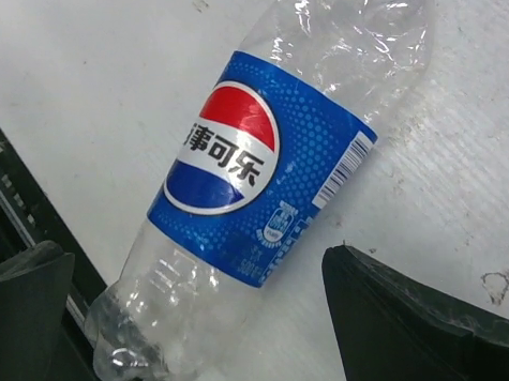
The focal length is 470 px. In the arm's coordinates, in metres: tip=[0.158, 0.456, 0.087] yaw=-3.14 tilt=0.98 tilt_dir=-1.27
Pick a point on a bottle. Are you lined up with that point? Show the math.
Bottle: pixel (326, 66)
Spot straight below the gripper: (223, 247)
Gap right in the picture ≈ 0.033 m
Gap up in the picture ≈ 0.072 m
Picture right, in the arm's axes = (cos(yaw), sin(yaw)) = (cos(-3.14), sin(-3.14)) = (-1.000, -0.002)
Picture up, in the arm's axes = (-sin(yaw), cos(yaw)) = (0.002, -1.000)
Move = gap right × picture right + gap up × picture up = 0.033 × (-1.000, -0.002) + 0.072 × (0.002, -1.000) = (-0.033, -0.072) m
New position = tip + move = (0.158, 0.456) + (-0.033, -0.072) = (0.125, 0.384) m
Distance to move = √((-0.033)² + (-0.072)²) = 0.079 m
Lined up (within 0.02 m)? 0.079 ≥ 0.02, so no
